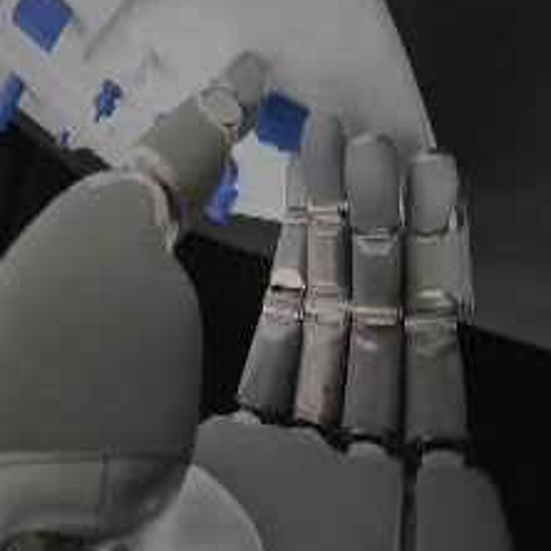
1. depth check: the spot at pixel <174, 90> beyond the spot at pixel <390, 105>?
Yes
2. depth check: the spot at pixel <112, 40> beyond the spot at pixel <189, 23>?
Yes
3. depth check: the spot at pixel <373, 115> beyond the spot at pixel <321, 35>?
Yes
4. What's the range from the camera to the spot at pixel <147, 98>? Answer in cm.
~17.5 centimeters
